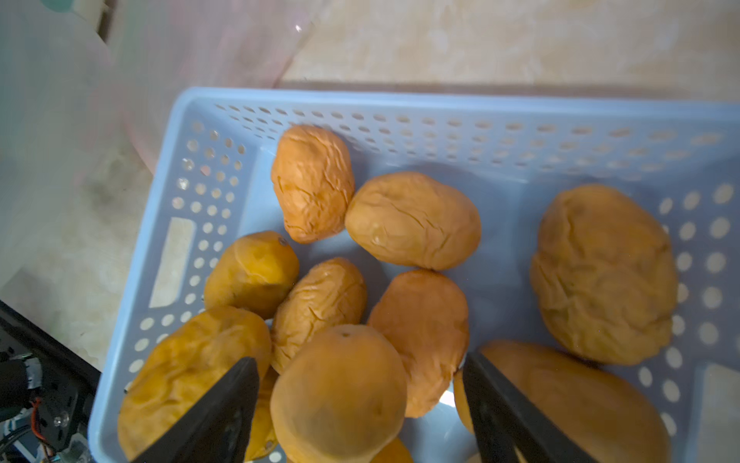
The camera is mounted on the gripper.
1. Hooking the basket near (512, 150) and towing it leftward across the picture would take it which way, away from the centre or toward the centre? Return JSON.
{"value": "toward the centre"}
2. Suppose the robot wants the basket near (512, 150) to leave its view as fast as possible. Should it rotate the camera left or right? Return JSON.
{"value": "left"}
